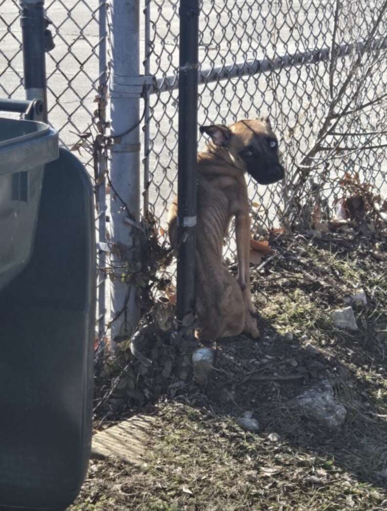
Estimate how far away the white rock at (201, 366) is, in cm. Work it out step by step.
Edge pixels: (203, 347), (203, 385)
Real size ≈ 17.6 cm
Size in pixels = 385 - 347 = 38 px
Focal length ≈ 750 px
Distance = focal length · real size / size in pixels = 750 · 17.6 / 38 = 347.4 cm
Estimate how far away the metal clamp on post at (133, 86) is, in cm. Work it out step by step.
Edge pixels: (110, 86), (154, 86)
Real size ≈ 20.1 cm
Size in pixels = 154 - 110 = 44 px
Distance = focal length · real size / size in pixels = 750 · 20.1 / 44 = 342.6 cm
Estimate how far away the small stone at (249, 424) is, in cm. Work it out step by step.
Edge pixels: (237, 423), (259, 426)
Real size ≈ 9.5 cm
Size in pixels = √((259 - 237)² + (426 - 423)²) = 22 px
Distance = focal length · real size / size in pixels = 750 · 9.5 / 22 = 323.9 cm
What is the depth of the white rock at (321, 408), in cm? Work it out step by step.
Edge pixels: (308, 388), (335, 429)
Real size ≈ 21.7 cm
Size in pixels = √((335 - 308)² + (429 - 388)²) = 49 px
Distance = focal length · real size / size in pixels = 750 · 21.7 / 49 = 332.1 cm
